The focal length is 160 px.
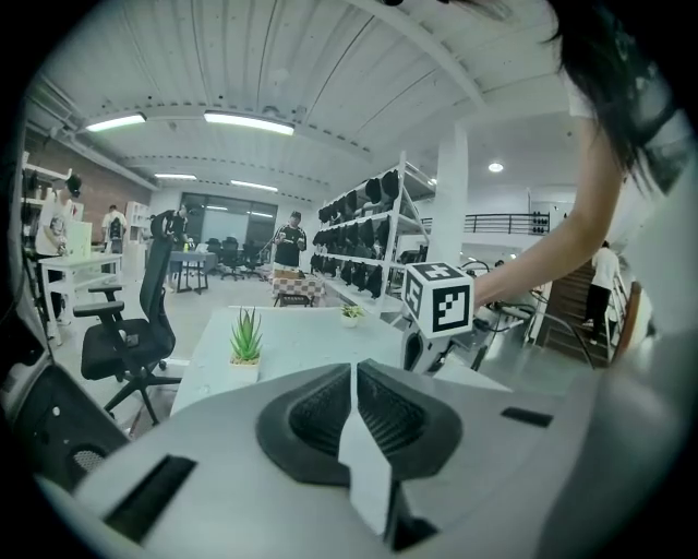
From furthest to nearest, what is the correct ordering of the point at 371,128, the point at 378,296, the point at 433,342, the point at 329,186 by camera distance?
the point at 329,186, the point at 371,128, the point at 378,296, the point at 433,342

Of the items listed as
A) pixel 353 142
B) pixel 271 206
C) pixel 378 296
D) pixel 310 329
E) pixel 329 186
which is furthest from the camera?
pixel 271 206

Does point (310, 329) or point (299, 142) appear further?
point (299, 142)

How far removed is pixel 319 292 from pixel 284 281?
1.539ft

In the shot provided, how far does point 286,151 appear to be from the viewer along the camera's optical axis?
8.405ft

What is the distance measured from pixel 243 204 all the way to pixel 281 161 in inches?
87.83

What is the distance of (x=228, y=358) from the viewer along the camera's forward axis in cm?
27.8

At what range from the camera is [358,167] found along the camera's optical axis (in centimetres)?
291.1

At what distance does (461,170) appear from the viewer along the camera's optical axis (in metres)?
1.223

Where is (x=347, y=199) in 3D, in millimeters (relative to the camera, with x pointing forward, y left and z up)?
(1819, 41, 956)

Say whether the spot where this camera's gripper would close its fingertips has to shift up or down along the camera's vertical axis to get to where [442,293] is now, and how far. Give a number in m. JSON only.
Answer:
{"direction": "up", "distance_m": 0.039}

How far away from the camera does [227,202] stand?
400.7cm

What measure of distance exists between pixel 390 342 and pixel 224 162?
480.1 cm

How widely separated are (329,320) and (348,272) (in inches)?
45.29

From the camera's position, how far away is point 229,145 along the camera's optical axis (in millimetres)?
2214

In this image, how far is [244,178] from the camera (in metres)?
3.569

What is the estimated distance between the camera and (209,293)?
2.530 metres

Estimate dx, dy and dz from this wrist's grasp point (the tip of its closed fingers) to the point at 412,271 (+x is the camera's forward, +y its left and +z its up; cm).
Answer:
(9.8, -7.3, 6.5)

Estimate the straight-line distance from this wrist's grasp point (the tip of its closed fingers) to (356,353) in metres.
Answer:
0.335

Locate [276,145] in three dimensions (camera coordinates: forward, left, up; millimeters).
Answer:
(2376, 1366, 2481)

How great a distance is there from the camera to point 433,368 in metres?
0.212

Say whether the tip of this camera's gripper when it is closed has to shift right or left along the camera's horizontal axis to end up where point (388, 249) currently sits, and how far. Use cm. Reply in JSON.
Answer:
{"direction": "right", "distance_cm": 29.7}

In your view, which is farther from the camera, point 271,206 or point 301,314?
point 271,206

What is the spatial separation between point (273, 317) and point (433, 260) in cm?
140.2

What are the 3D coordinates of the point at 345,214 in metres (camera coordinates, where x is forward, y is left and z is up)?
(2.148, 0.077, 0.898)

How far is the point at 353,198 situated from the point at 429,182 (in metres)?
0.843

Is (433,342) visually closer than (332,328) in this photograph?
Yes
